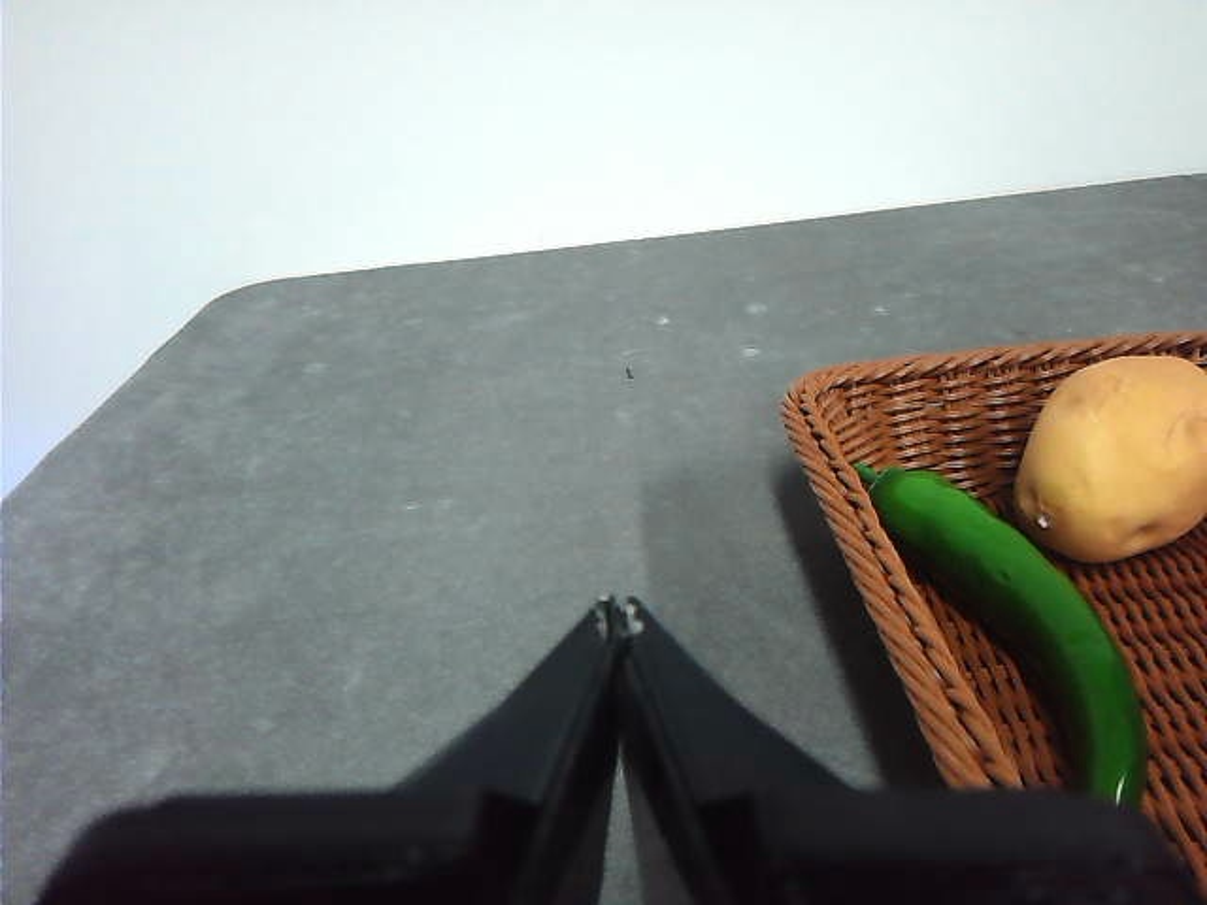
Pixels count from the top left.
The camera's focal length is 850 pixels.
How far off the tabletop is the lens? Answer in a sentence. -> It's 21.9 centimeters up.
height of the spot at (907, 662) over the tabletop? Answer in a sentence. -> It's 5.0 centimeters up.
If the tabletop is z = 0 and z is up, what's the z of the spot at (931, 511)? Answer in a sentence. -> Its height is 4.2 centimeters.
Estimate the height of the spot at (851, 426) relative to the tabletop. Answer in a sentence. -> It's 4.5 centimeters up.
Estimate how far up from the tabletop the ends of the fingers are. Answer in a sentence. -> The drop is 13.0 centimeters.
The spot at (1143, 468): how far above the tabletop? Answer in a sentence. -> Its height is 5.9 centimeters.
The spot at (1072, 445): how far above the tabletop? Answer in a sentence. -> It's 6.2 centimeters up.
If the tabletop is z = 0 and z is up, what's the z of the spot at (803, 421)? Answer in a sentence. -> Its height is 6.0 centimeters.
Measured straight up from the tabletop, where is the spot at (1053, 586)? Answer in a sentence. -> Its height is 4.2 centimeters.
